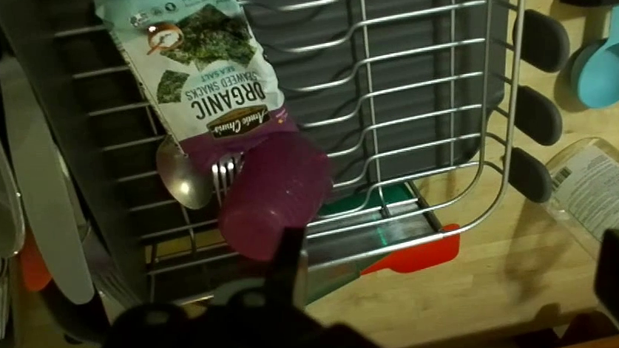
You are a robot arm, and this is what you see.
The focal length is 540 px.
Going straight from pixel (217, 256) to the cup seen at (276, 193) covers 12.4 centimetres.
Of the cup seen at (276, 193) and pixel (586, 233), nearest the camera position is the cup seen at (276, 193).
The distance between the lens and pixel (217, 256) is 48.0 centimetres.
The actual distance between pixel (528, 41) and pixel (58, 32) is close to 32.9 centimetres.
